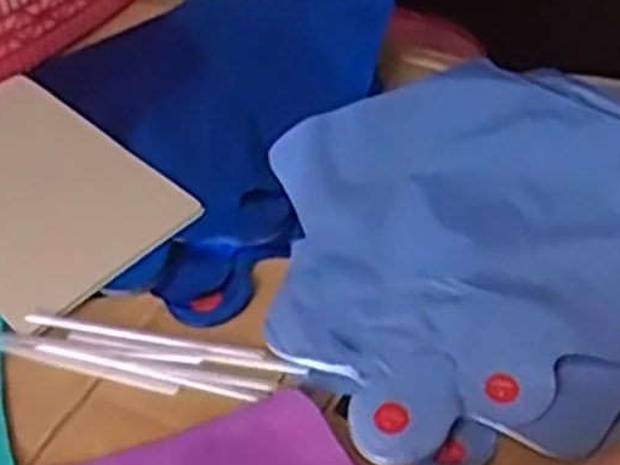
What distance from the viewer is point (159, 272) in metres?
0.503

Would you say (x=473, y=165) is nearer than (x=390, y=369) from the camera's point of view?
No

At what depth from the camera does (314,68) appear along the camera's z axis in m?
0.616

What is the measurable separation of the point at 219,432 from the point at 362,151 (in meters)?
0.192

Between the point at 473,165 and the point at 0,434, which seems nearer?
the point at 0,434

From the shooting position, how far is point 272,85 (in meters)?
0.616

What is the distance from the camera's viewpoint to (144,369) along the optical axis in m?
0.457

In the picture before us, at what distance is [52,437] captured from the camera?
0.439 meters

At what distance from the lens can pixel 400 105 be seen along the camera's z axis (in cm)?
57.6

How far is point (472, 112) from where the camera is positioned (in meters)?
0.579

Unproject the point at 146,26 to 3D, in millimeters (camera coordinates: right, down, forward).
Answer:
(-119, -150, 721)

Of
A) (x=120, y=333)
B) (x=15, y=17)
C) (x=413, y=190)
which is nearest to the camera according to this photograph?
(x=120, y=333)

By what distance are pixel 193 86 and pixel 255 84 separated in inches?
1.68

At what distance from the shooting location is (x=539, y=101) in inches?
23.34

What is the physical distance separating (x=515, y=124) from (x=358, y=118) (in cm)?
9.3

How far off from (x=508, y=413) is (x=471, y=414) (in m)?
0.017

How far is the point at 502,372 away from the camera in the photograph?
17.15 inches

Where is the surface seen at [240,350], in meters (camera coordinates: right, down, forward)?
(-0.033, 0.056, 0.462)

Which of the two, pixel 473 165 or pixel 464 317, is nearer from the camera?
pixel 464 317

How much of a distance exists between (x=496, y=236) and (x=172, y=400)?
18.7 cm

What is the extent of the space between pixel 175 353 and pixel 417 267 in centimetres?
12.8

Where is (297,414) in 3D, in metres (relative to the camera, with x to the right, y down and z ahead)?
(-0.005, 0.081, 0.435)

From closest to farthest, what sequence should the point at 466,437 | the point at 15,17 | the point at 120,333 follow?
the point at 466,437 → the point at 120,333 → the point at 15,17
